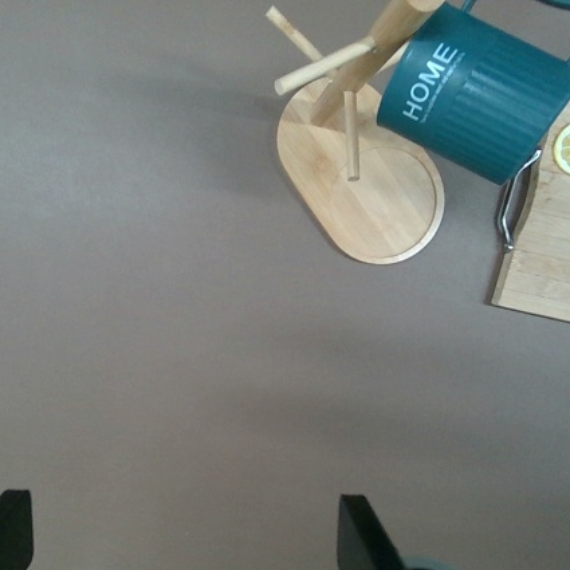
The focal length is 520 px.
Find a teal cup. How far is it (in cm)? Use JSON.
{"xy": [475, 94], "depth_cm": 31.2}
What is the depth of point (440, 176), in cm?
57.5
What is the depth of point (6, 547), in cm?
13.3
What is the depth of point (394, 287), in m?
0.598
